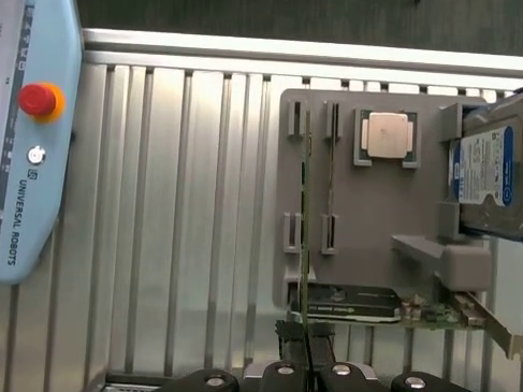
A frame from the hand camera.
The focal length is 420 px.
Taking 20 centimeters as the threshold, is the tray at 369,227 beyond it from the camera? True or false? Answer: true
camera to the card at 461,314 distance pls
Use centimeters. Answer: 35.3 centimeters
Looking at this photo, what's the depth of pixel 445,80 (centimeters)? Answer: 41.8 centimeters
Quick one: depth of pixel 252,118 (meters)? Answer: 0.424 meters
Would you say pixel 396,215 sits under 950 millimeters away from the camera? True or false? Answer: true
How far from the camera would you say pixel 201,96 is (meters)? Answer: 0.426 meters
